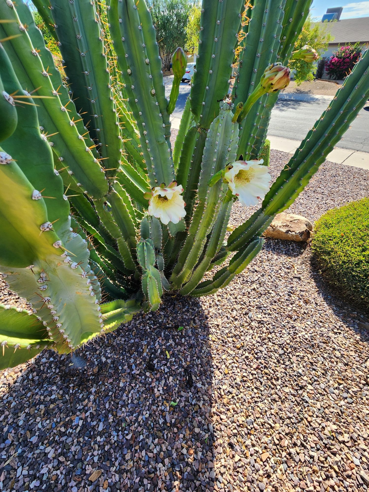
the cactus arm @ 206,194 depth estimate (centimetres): 124
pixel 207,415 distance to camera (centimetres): 126
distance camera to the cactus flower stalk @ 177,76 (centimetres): 115
